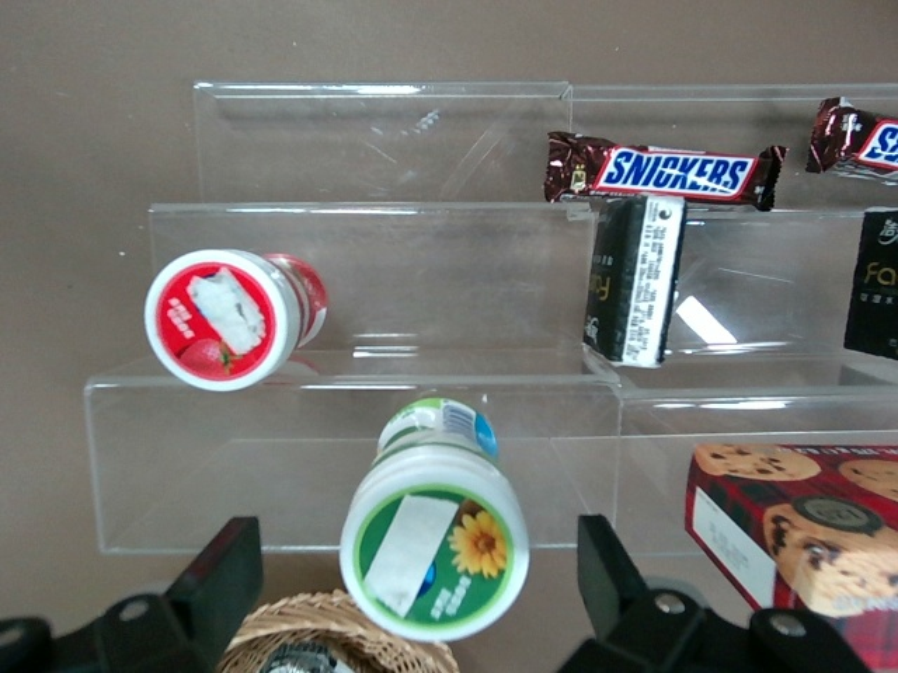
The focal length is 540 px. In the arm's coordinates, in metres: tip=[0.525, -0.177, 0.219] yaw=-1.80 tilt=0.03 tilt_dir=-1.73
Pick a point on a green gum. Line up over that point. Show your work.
Green gum: at (437, 526)
Going straight down, the gripper lands at: (421, 522)
Error right in the picture ≈ 0.005 m
Error up in the picture ≈ 0.000 m
Picture right, in the arm's axes = (cos(yaw), sin(yaw)) = (cos(-1.80), sin(-1.80)) = (-0.227, -0.974)
Picture up, in the arm's axes = (-sin(yaw), cos(yaw)) = (0.974, -0.227)
Move = error right × picture right + error up × picture up = 0.005 × (-0.227, -0.974) + 0.000 × (0.974, -0.227) = (-0.001, -0.005) m
New position = tip + move = (0.525, -0.177) + (-0.001, -0.005) = (0.524, -0.182) m
Length of the move = √((-0.001)² + (-0.005)²) = 0.005 m
Lined up before the move (within 0.02 m)? 0.005 < 0.02, so yes
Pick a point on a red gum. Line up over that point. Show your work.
Red gum: at (226, 320)
Going straight down, the gripper lands at: (421, 522)
Error right in the picture ≈ -0.073 m
Error up in the picture ≈ 0.055 m
Picture right, in the arm's axes = (cos(yaw), sin(yaw)) = (cos(-1.80), sin(-1.80)) = (-0.227, -0.974)
Picture up, in the arm's axes = (-sin(yaw), cos(yaw)) = (0.974, -0.227)
Move = error right × picture right + error up × picture up = -0.073 × (-0.227, -0.974) + 0.055 × (0.974, -0.227) = (0.070, 0.059) m
New position = tip + move = (0.525, -0.177) + (0.070, 0.059) = (0.595, -0.118) m
Length of the move = √(0.070² + 0.059²) = 0.092 m
Lined up before the move (within 0.02 m)? 0.092 ≥ 0.02, so no
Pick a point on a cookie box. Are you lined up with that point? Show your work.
Cookie box: at (800, 526)
Going straight down, the gripper lands at: (421, 522)
Error right in the picture ≈ 0.120 m
Error up in the picture ≈ -0.012 m
Picture right, in the arm's axes = (cos(yaw), sin(yaw)) = (cos(-1.80), sin(-1.80)) = (-0.227, -0.974)
Picture up, in the arm's axes = (-sin(yaw), cos(yaw)) = (0.974, -0.227)
Move = error right × picture right + error up × picture up = 0.120 × (-0.227, -0.974) + (-0.012) × (0.974, -0.227) = (-0.039, -0.114) m
New position = tip + move = (0.525, -0.177) + (-0.039, -0.114) = (0.486, -0.291) m
Length of the move = √((-0.039)² + (-0.114)²) = 0.120 m
Lined up (within 0.02 m)? 0.120 ≥ 0.02, so no
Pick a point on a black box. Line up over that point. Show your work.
Black box: at (632, 281)
Going straight down, the gripper lands at: (421, 522)
Error right in the picture ≈ 0.091 m
Error up in the picture ≈ 0.065 m
Picture right, in the arm's axes = (cos(yaw), sin(yaw)) = (cos(-1.80), sin(-1.80)) = (-0.227, -0.974)
Picture up, in the arm's axes = (-sin(yaw), cos(yaw)) = (0.974, -0.227)
Move = error right × picture right + error up × picture up = 0.091 × (-0.227, -0.974) + 0.065 × (0.974, -0.227) = (0.043, -0.103) m
New position = tip + move = (0.525, -0.177) + (0.043, -0.103) = (0.568, -0.280) m
Length of the move = √(0.043² + (-0.103)²) = 0.112 m
Lined up before the move (within 0.02 m)? 0.112 ≥ 0.02, so no
